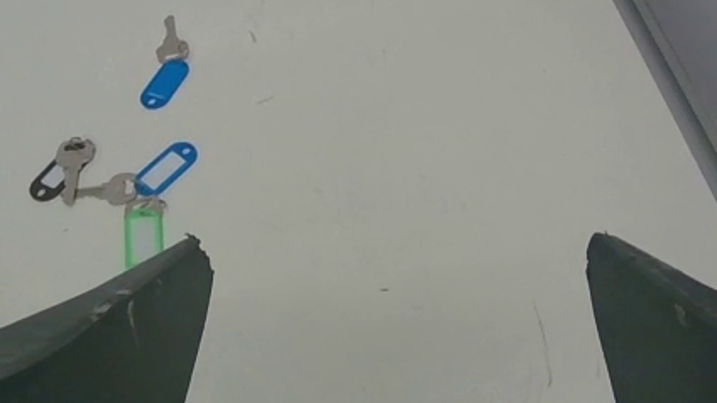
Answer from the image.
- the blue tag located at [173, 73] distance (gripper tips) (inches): 15.7
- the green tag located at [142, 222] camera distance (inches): 16.8
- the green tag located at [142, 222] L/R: left
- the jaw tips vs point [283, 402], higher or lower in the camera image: higher
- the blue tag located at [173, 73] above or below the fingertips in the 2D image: above
